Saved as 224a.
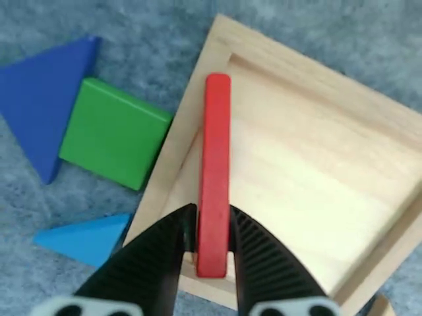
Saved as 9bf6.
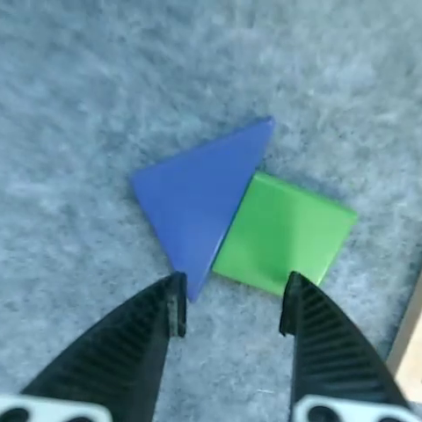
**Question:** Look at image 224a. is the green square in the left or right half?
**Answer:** Left.

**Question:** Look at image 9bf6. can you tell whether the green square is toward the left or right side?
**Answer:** Right.

